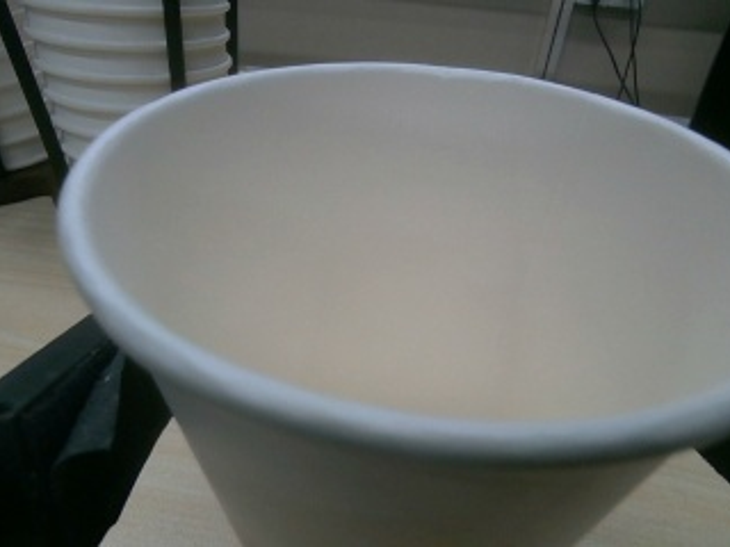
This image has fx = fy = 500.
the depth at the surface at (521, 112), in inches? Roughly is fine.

3 inches

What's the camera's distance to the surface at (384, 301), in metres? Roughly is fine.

0.10 metres

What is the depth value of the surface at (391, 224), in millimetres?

98 millimetres

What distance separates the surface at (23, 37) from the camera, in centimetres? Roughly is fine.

21 centimetres

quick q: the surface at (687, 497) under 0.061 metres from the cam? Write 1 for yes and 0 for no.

0

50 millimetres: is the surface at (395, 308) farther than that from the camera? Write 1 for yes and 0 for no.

1

